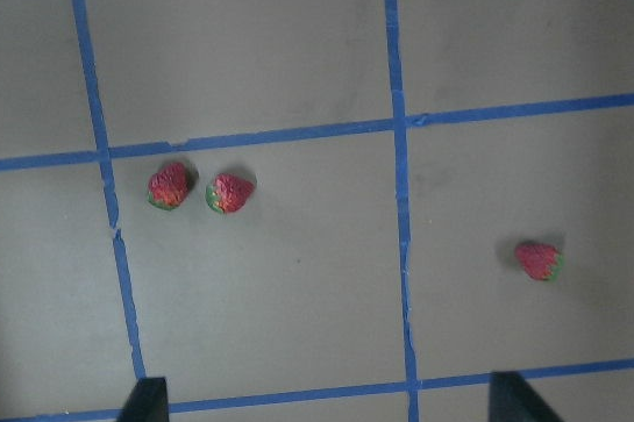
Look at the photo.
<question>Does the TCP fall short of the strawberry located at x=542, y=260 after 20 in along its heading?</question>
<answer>no</answer>
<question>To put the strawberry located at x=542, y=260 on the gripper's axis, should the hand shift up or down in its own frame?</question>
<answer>down</answer>
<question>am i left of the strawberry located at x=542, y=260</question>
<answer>yes</answer>
